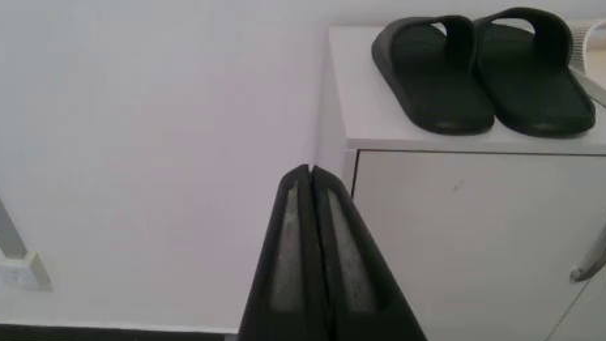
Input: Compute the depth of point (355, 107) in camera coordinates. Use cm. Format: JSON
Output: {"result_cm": 29.6}
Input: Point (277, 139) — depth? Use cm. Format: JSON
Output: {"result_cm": 53.5}
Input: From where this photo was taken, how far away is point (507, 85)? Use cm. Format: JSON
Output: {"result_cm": 30.8}
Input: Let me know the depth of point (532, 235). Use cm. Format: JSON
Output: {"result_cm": 32.1}
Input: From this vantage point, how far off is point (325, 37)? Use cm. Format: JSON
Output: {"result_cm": 47.1}
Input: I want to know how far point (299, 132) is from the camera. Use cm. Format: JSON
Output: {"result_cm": 53.0}
